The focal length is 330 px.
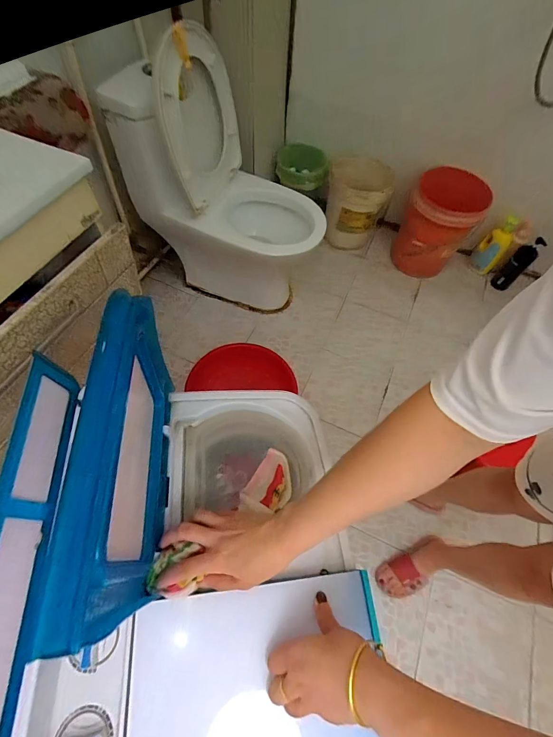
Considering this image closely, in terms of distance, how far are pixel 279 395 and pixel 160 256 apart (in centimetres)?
103.9

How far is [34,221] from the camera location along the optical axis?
565mm

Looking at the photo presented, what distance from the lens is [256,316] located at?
1.411m

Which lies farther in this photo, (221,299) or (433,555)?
(221,299)

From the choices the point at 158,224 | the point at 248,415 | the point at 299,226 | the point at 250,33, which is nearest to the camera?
the point at 248,415

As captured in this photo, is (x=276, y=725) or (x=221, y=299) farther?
(x=221, y=299)

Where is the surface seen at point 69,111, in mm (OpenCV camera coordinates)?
(-469, -581, 747)

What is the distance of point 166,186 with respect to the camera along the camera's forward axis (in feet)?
3.039

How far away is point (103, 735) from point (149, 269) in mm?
1309

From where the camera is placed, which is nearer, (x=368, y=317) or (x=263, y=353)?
(x=263, y=353)

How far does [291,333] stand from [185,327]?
0.450m

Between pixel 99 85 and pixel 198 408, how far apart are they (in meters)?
1.219

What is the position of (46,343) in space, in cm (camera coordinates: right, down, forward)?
(-38.6, -4.3, 55.4)

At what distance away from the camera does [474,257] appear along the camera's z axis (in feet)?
5.102

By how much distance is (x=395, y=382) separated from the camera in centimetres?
132.6

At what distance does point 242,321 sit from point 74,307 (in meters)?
0.871

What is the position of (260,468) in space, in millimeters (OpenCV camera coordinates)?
(-24, 152, 500)

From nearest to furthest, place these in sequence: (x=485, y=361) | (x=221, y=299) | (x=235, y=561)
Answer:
1. (x=485, y=361)
2. (x=235, y=561)
3. (x=221, y=299)

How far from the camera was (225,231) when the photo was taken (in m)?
1.063

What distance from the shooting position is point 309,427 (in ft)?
1.807

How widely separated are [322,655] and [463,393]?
0.921ft

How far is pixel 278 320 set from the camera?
4.611 ft

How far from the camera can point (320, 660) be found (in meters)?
0.316
